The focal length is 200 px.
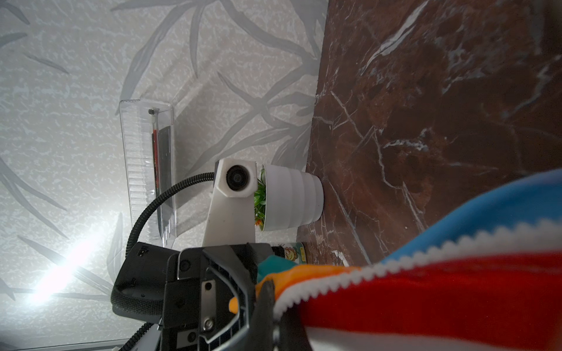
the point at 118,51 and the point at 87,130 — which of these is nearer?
the point at 118,51

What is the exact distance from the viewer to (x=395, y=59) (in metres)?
0.22

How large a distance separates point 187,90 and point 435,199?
0.49 m

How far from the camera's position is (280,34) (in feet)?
1.48

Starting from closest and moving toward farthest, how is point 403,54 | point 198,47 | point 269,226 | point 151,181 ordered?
point 403,54
point 269,226
point 151,181
point 198,47

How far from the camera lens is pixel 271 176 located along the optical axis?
35.6 centimetres

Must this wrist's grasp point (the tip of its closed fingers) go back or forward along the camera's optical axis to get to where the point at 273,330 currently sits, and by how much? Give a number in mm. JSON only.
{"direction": "back", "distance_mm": 28}

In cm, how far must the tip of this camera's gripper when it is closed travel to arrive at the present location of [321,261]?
32.4

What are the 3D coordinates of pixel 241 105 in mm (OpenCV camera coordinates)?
(-80, -164, 487)

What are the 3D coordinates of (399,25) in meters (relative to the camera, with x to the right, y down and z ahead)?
(0.135, -0.152, 0.212)

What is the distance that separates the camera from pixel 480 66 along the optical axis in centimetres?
13.9

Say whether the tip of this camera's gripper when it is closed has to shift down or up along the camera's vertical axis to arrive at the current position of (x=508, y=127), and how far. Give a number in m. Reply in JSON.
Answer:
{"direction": "up", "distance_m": 0.080}

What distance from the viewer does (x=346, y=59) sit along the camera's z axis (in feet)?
1.04

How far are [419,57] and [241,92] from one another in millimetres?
372

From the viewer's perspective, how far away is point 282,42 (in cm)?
45.7

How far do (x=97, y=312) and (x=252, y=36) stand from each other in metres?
0.86

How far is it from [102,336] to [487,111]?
1.01 meters

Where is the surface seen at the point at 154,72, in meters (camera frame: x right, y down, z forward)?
(-0.264, -0.218, 0.438)

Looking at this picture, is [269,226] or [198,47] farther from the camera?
[198,47]

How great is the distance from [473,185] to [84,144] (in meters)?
0.67

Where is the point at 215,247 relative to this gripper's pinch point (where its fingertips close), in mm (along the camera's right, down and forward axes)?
(-44, 0, 57)

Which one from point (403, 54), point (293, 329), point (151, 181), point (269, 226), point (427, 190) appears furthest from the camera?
point (151, 181)

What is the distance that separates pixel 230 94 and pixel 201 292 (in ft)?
1.41

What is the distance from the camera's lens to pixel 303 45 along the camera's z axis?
0.47 metres

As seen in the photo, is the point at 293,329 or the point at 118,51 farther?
the point at 118,51

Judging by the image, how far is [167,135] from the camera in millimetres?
438

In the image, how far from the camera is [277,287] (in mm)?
87
